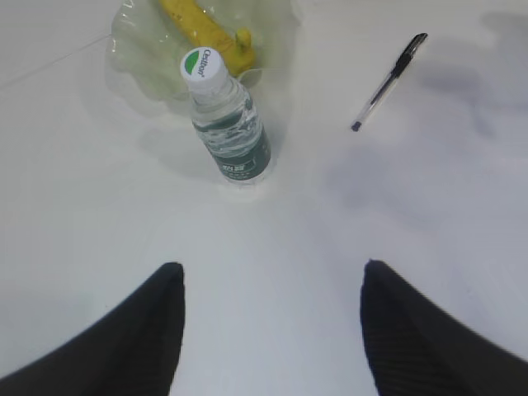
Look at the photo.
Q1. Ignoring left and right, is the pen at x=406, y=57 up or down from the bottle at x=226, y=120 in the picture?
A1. up

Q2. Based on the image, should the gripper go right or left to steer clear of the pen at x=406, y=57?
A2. left

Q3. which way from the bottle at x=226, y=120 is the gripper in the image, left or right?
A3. right

